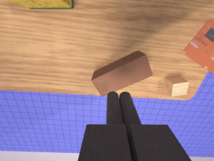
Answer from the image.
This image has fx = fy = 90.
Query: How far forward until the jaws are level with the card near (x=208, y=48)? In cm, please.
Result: 7.4 centimeters ahead.
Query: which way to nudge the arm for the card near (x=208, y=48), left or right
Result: Right, judging by the image.
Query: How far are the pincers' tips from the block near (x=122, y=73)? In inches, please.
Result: The block near (x=122, y=73) is 1.6 inches away.
